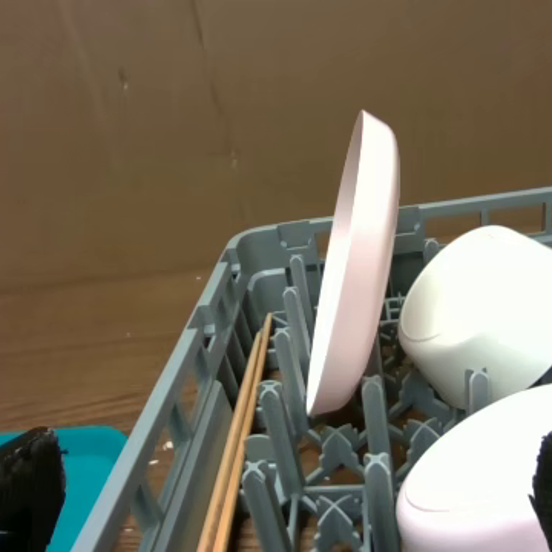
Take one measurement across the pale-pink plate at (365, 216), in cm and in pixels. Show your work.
Actual span: about 14.8 cm
Opposite edges: (330, 410), (383, 122)
Apparent span = sqrt((383 - 330)^2 + (410 - 122)^2) = 293 px
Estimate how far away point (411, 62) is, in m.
0.538
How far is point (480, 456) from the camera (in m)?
0.189
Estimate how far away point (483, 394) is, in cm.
24.2
